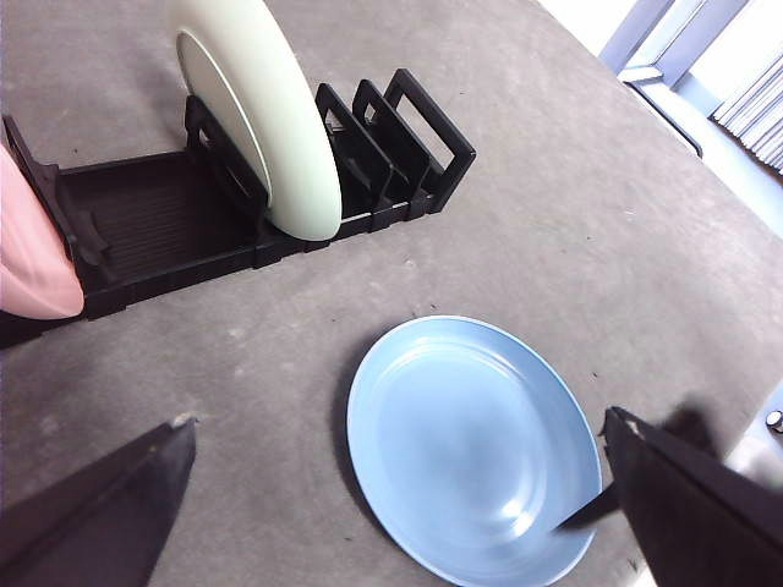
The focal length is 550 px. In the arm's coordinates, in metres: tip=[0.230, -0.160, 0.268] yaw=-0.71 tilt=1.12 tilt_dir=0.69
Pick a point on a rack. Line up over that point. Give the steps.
Rack: at (148, 234)
Spot straight below the gripper: below the picture
Error right in the picture ~ -0.121 m
Error up in the picture ~ 0.248 m
Picture right, in the arm's axes = (cos(yaw), sin(yaw)) = (cos(-0.71), sin(-0.71)) = (0.758, -0.652)
Picture up, in the arm's axes = (-sin(yaw), cos(yaw)) = (0.652, 0.758)
Move = error right * picture right + error up * picture up = -0.121 * (0.758, -0.652) + 0.248 * (0.652, 0.758) = (0.070, 0.267) m
New position = tip + move = (0.230, -0.160) + (0.070, 0.267) = (0.300, 0.107) m
Length of the move = sqrt(0.070**2 + 0.267**2) = 0.276 m
Lined up before moving (within 0.02 m)? 0.276 >= 0.02, so no
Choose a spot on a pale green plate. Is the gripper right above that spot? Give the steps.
Pale green plate: at (263, 122)
Spot straight below the gripper: below the picture
Error right in the picture ~ -0.054 m
Error up in the picture ~ 0.222 m
Picture right, in the arm's axes = (cos(yaw), sin(yaw)) = (cos(-0.71), sin(-0.71)) = (0.758, -0.652)
Picture up, in the arm's axes = (-sin(yaw), cos(yaw)) = (0.652, 0.758)
Move = error right * picture right + error up * picture up = -0.054 * (0.758, -0.652) + 0.222 * (0.652, 0.758) = (0.104, 0.203) m
New position = tip + move = (0.230, -0.160) + (0.104, 0.203) = (0.334, 0.043) m
Length of the move = sqrt(0.104**2 + 0.203**2) = 0.228 m
Lined up (within 0.02 m)? 0.228 >= 0.02, so no
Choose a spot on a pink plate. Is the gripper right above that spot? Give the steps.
Pink plate: at (31, 245)
Spot straight below the gripper: below the picture
Error right in the picture ~ -0.175 m
Error up in the picture ~ 0.194 m
Picture right, in the arm's axes = (cos(yaw), sin(yaw)) = (cos(-0.71), sin(-0.71)) = (0.758, -0.652)
Picture up, in the arm's axes = (-sin(yaw), cos(yaw)) = (0.652, 0.758)
Move = error right * picture right + error up * picture up = -0.175 * (0.758, -0.652) + 0.194 * (0.652, 0.758) = (-0.006, 0.261) m
New position = tip + move = (0.230, -0.160) + (-0.006, 0.261) = (0.224, 0.101) m
Length of the move = sqrt((-0.006)**2 + 0.261**2) = 0.261 m
Lined up (within 0.02 m)? 0.261 >= 0.02, so no
